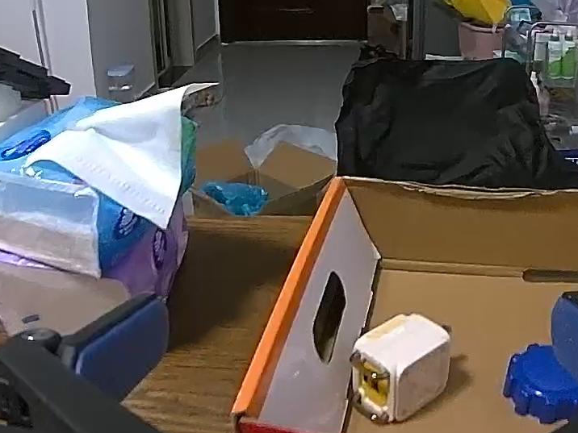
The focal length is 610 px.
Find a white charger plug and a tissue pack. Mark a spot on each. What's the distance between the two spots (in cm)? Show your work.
White charger plug: pixel (404, 366), depth ≈ 27.8 cm
Tissue pack: pixel (73, 200), depth ≈ 29.2 cm
Gap in the image plane ≈ 18.9 cm
Depth gap = 29.2 - 27.8 = 1.4 cm
Straight-line distance = √(gap in the image plane² + depth gap²) = √(18.9² + 1.4²) = 19.0 cm
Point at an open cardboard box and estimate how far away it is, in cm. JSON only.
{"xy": [283, 320], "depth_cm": 26.2}
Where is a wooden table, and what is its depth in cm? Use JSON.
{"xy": [196, 361], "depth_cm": 33.3}
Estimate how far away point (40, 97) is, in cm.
39.5
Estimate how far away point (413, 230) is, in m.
0.42
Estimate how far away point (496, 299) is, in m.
0.39
